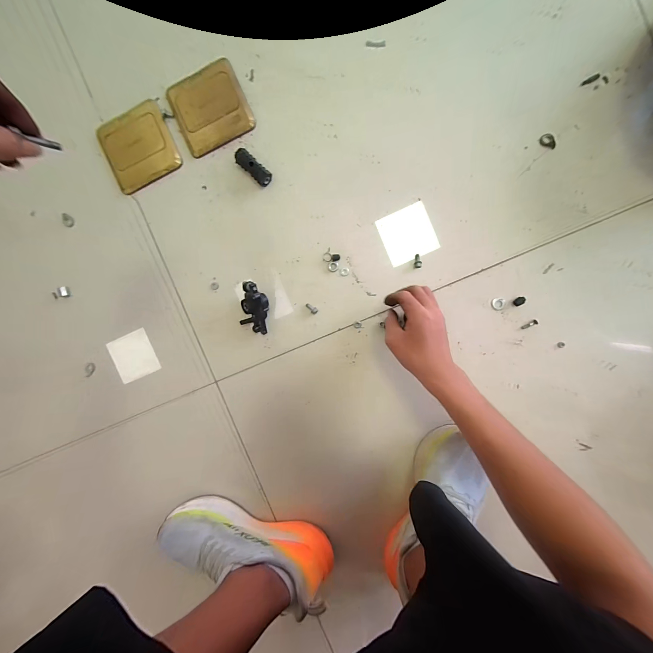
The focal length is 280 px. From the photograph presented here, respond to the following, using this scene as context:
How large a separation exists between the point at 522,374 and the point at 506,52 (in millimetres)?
480

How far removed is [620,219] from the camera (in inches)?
16.12

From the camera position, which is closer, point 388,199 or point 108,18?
point 388,199

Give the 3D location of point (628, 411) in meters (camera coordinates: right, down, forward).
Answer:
(0.463, 0.130, 0.427)

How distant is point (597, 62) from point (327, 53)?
39.2cm

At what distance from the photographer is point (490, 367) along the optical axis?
0.438 metres

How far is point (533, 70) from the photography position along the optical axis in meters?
0.414

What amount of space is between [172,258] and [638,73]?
75.1cm

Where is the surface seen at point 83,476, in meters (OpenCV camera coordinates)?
(-0.460, 0.283, 0.528)

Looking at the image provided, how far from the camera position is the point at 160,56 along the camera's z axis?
0.568 metres

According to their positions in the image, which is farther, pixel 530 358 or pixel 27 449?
pixel 27 449

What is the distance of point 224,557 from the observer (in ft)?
1.309

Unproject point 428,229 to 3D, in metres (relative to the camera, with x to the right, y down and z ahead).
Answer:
(0.159, -0.152, 0.435)

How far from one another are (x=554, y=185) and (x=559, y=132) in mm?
75

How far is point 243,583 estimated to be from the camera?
1.155 feet

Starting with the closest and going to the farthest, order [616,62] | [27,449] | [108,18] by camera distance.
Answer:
[616,62] → [108,18] → [27,449]

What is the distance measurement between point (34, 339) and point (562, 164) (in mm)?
1222

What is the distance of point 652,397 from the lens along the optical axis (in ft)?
1.383

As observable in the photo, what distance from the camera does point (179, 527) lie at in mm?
441

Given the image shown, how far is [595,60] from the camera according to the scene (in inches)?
15.80

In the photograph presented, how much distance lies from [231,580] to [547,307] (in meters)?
0.583

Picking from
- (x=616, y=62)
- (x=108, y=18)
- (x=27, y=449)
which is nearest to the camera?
(x=616, y=62)
